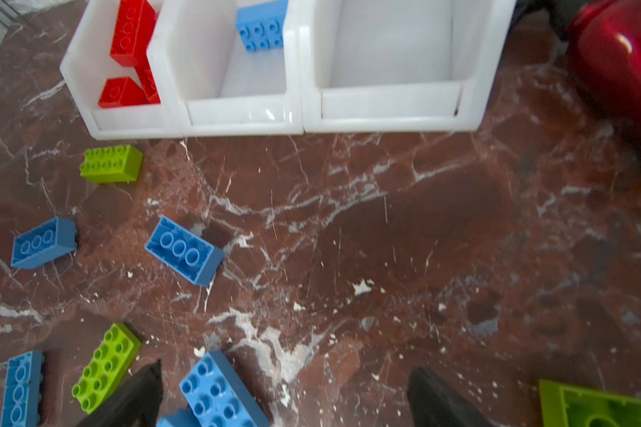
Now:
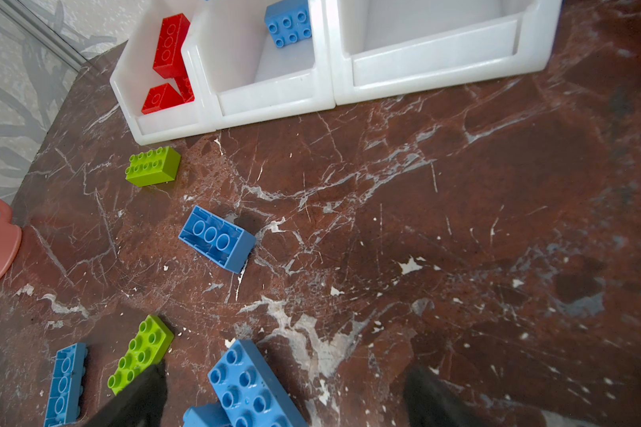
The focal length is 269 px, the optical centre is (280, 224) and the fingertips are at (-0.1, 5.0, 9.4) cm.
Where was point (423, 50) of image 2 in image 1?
[384, 98]
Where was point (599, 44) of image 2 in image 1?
[519, 108]
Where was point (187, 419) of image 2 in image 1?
out of view
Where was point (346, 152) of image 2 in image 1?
[311, 174]
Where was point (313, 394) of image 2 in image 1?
[276, 397]
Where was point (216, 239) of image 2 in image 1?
[185, 253]
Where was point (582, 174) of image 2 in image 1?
[495, 220]
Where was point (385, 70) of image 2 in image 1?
[350, 109]
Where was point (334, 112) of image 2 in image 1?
[302, 136]
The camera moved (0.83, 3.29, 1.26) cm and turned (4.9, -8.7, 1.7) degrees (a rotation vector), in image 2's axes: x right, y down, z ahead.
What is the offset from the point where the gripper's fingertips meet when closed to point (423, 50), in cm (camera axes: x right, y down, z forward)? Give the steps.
In image 1: (384, 98)
Lens distortion: small
With the camera's turn undone = (384, 98) rotated by (-4.9, 8.7, -1.7) degrees = (426, 113)
Shift in y = 113 − 50 = 63 px
Pixels from centre = 113 − 224 = -111 px
Depth = (focal length × move down − pixels from centre × move ahead) / shift = (269 × 3.29 − (-111) × 1.26) / 63 = (885.01 − (-139.86)) / 63 = 1024.87 / 63 = 16.3 cm
Right of the camera ≈ 8.7 cm
Down from the camera ≈ -10.0 cm
From the fingertips = (right, down, depth) − fingertips = (8.7, -10.0, 16.3) − (-0.1, 5.0, 9.4) = (8.8, -15.0, 6.9) cm
Would the fingertips close on that exact spot? no
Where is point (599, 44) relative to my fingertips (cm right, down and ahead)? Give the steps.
In image 1: (519, 108)
Lens distortion: small
With the camera's turn undone = (519, 108) rotated by (-4.9, 8.7, -1.7) degrees = (589, 109)
Shift in y = 109 − 44 = 65 px
Pixels from centre = 109 − 224 = -115 px
Depth = (focal length × move down − pixels from centre × move ahead) / shift = (269 × 3.29 − (-115) × 1.26) / 65 = (885.01 − (-144.9)) / 65 = 1029.91 / 65 = 15.8 cm
Right of the camera ≈ 18.8 cm
Down from the camera ≈ -9.9 cm
From the fingertips = (right, down, depth) − fingertips = (18.8, -9.9, 15.8) − (-0.1, 5.0, 9.4) = (18.9, -14.9, 6.4) cm
Would the fingertips close on that exact spot? no
